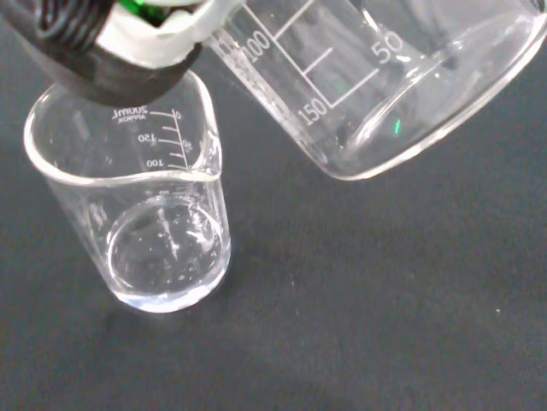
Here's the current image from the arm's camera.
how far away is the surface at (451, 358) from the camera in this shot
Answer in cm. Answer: 23.6 cm
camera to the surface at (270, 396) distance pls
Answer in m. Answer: 0.227 m
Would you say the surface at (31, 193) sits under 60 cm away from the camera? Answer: Yep
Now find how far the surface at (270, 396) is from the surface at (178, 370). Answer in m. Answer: 0.043 m
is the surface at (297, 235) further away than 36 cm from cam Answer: Nope
